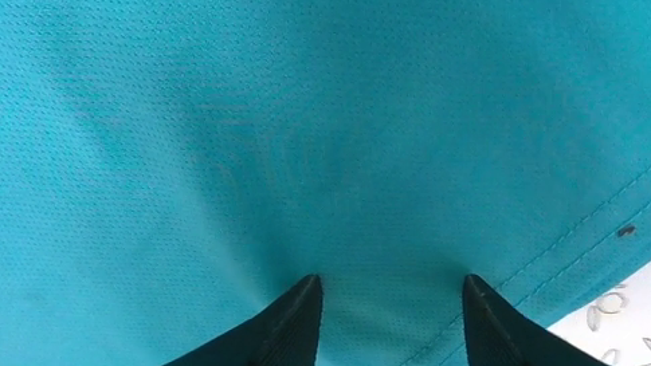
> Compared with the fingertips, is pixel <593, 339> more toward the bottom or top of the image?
bottom
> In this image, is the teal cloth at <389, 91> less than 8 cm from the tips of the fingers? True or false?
true
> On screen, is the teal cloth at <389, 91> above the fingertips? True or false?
true
